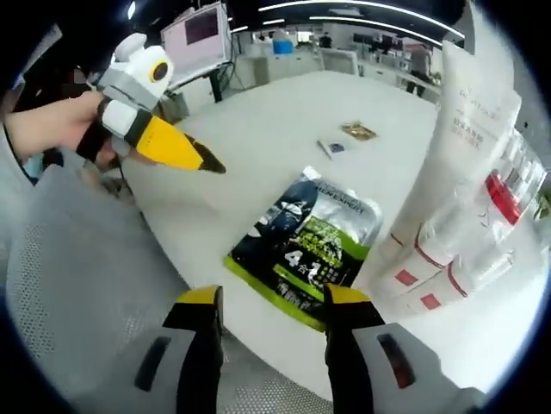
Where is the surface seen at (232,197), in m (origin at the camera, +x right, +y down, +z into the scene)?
(-0.051, -0.013, 0.228)

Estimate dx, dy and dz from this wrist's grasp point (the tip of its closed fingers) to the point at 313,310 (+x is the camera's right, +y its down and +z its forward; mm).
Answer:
(23, 32, 7)

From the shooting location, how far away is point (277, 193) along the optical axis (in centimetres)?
22.5

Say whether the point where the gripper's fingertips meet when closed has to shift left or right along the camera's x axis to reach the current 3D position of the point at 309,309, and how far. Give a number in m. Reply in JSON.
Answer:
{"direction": "right", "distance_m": 0.020}

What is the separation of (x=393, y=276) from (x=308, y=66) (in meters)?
2.727

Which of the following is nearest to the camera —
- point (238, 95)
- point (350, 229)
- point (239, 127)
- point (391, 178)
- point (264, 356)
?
point (264, 356)

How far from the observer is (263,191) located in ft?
0.756

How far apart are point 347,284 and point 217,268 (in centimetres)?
12.5

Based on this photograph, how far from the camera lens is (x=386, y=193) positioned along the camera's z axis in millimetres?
209

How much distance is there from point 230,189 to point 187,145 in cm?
12.5

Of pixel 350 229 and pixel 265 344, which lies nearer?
pixel 265 344

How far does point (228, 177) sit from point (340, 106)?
0.371 m

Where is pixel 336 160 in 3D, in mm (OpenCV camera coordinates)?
(96, -71, 259)

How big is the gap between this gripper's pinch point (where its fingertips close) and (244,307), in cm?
5.1

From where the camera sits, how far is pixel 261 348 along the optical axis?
0.119m

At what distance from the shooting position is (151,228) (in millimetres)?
207

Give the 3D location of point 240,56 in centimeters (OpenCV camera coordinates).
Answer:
(-62.6, -292.0, 259.4)

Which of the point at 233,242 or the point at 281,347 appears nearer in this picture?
the point at 281,347

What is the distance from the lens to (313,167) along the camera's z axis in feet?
0.824

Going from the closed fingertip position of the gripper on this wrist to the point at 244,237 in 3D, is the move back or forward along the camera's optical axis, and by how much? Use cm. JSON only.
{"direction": "forward", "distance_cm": 5.9}

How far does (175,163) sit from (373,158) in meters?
0.280

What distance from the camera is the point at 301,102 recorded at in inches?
17.41

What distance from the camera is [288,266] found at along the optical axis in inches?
6.38

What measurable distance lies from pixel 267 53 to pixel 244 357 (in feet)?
11.311

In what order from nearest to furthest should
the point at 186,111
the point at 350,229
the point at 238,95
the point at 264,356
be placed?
the point at 264,356, the point at 350,229, the point at 238,95, the point at 186,111

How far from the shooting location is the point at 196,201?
0.230 m

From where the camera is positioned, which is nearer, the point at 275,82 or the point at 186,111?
the point at 275,82
